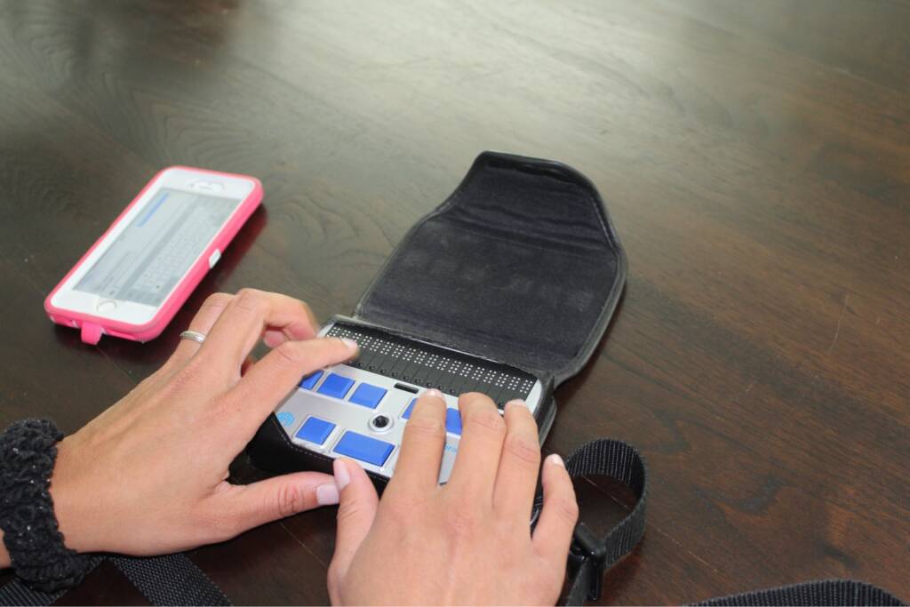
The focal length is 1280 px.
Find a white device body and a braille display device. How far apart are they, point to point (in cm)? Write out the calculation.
White device body: pixel (366, 417), depth: about 69.4 cm
Braille display device: pixel (462, 318), depth: about 76.1 cm
Gap in the image plane: about 7.4 cm
Depth gap = 76.1 - 69.4 = 6.7 cm
Straight-line distance = sqrt(gap in the image plane^2 + depth gap^2) = sqrt(7.4^2 + 6.7^2) = 10.0 cm
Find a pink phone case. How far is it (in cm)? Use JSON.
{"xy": [179, 291], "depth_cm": 78.2}
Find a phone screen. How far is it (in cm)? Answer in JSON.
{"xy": [157, 248], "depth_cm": 81.6}
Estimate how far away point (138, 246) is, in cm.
81.9
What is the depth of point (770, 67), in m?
0.947
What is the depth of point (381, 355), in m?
0.725
